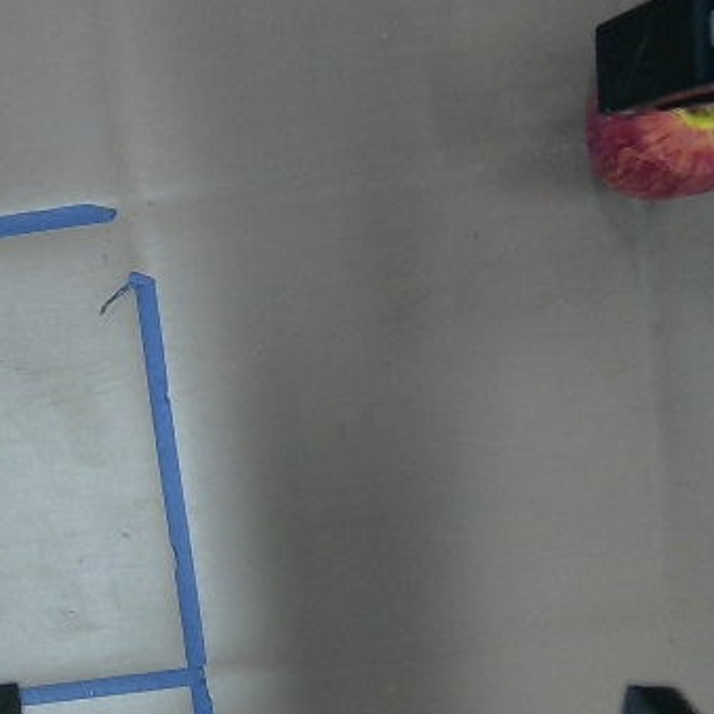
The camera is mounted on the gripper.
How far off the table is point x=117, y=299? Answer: 0.0 cm
